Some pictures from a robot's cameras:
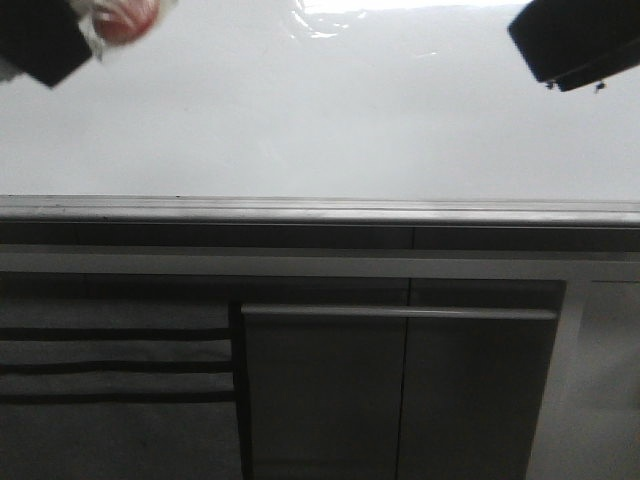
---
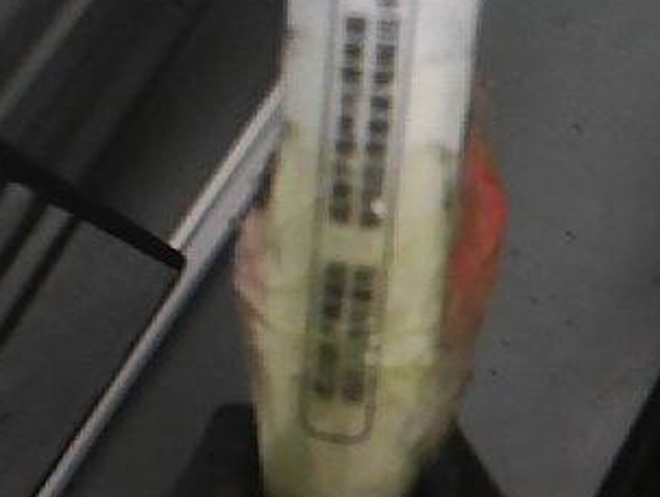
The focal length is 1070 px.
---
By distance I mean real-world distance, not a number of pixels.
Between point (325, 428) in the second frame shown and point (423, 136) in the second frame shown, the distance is 26 millimeters.
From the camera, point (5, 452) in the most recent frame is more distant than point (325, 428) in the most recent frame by 453 millimeters.
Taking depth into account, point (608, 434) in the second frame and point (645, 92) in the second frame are 328 millimeters apart.
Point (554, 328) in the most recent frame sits 1010 millimeters from the camera.
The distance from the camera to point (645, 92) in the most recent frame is 1038 millimeters.
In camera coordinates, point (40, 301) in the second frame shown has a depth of 492 millimeters.
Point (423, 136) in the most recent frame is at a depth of 77 millimeters.
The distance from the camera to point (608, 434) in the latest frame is 989 millimeters.
